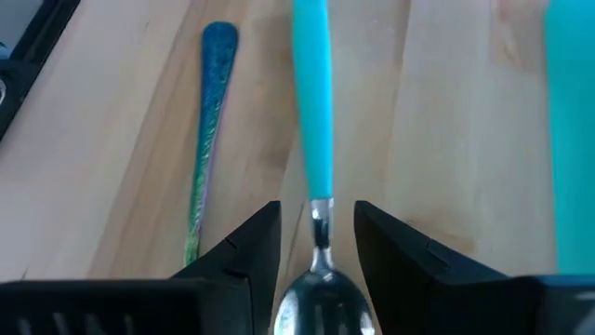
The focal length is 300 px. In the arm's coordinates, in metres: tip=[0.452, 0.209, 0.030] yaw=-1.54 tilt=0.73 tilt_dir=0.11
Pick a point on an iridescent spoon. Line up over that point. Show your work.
Iridescent spoon: pixel (206, 140)
Going straight down, the gripper lands at: (324, 224)
Gap right in the picture ~ -0.053 m
Gap up in the picture ~ 0.040 m
Picture right, in the arm's axes = (cos(yaw), sin(yaw)) = (cos(-1.54), sin(-1.54)) = (0.031, -1.000)
Picture up, in the arm's axes = (-sin(yaw), cos(yaw)) = (1.000, 0.031)
Move = gap right * picture right + gap up * picture up = -0.053 * (0.031, -1.000) + 0.040 * (1.000, 0.031) = (0.038, 0.054) m
Target = tip + move = (0.452, 0.209) + (0.038, 0.054) = (0.490, 0.263) m
Length of the move = sqrt(0.038**2 + 0.054**2) = 0.066 m
Already lined up (within 0.02 m)? 0.066 >= 0.02, so no
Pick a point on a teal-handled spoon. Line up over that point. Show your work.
Teal-handled spoon: pixel (314, 157)
Going straight down, the gripper lands at: (324, 224)
Gap right in the picture ~ -0.004 m
Gap up in the picture ~ 0.027 m
Picture right, in the arm's axes = (cos(yaw), sin(yaw)) = (cos(-1.54), sin(-1.54)) = (0.031, -1.000)
Picture up, in the arm's axes = (-sin(yaw), cos(yaw)) = (1.000, 0.031)
Move = gap right * picture right + gap up * picture up = -0.004 * (0.031, -1.000) + 0.027 * (1.000, 0.031) = (0.027, 0.005) m
Target = tip + move = (0.452, 0.209) + (0.027, 0.005) = (0.479, 0.214) m
Length of the move = sqrt(0.027**2 + 0.005**2) = 0.027 m
Already lined up (within 0.02 m)? 0.027 >= 0.02, so no
